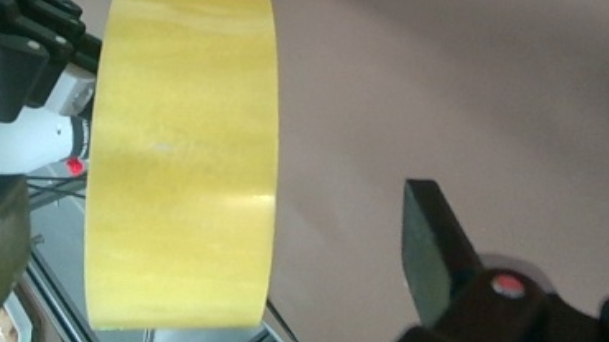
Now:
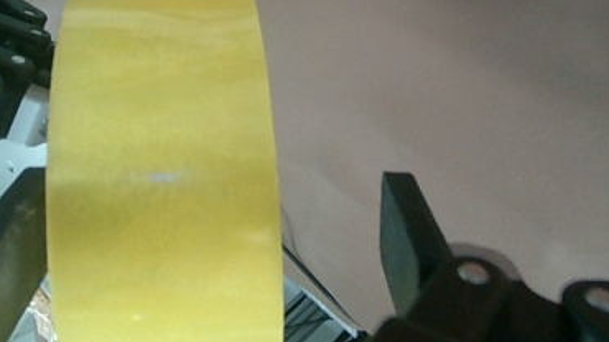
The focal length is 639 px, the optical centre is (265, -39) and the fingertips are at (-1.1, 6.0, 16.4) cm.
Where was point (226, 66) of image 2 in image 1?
[244, 53]
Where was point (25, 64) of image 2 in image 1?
[66, 45]
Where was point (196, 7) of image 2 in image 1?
[224, 4]
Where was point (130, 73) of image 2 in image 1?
[166, 49]
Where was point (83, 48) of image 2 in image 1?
[128, 26]
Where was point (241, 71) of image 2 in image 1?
[256, 58]
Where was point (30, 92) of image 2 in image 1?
[68, 69]
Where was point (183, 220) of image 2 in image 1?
[198, 169]
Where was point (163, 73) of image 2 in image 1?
[193, 52]
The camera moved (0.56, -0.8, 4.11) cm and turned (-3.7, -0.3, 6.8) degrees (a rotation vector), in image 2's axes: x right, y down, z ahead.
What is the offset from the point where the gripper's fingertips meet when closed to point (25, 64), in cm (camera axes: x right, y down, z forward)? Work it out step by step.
Match in image 1: (66, 45)
Lens distortion: small
Corrected for the turn = (66, 45) rotated by (3.7, 0.3, -6.8) degrees = (80, 26)
Shift in x = 80 - 25 = 55 px
Pixels from centre = 80 - 265 = -185 px
Depth = (focal length * move right - pixels from centre * move ahead) / shift = (639 * 0.56 - (-185) * 4.11) / 55 = (357.84 - (-760.35)) / 55 = 1118.19 / 55 = 20.3 cm
Right of the camera = (x - centre x) * depth / focal length = (25 - 265) * 20.3 / 639 = -7.6 cm
Down from the camera = (y - centre y) * depth / focal length = (64 - (-39)) * 20.3 / 639 = 3.3 cm
Offset = (right, down, depth) - fingertips = (-7.6, 3.3, 20.3) - (-1.1, 6.0, 16.4) = (-6.5, -2.7, 3.9) cm
Between the fingers? no
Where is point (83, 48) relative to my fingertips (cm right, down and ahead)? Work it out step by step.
Match in image 1: (128, 26)
Lens distortion: small
Corrected for the turn = (128, 26) rotated by (3.7, 0.3, -6.8) degrees = (138, 0)
Shift in x = 138 - 83 = 55 px
Pixels from centre = 138 - 265 = -127 px
Depth = (focal length * move right - pixels from centre * move ahead) / shift = (639 * 0.56 - (-127) * 4.11) / 55 = (357.84 - (-521.97)) / 55 = 879.81 / 55 = 16.0 cm
Right of the camera = (x - centre x) * depth / focal length = (83 - 265) * 16.0 / 639 = -4.6 cm
Down from the camera = (y - centre y) * depth / focal length = (48 - (-39)) * 16.0 / 639 = 2.2 cm
Offset = (right, down, depth) - fingertips = (-4.6, 2.2, 16.0) - (-1.1, 6.0, 16.4) = (-3.5, -3.8, -0.4) cm
Between the fingers? no
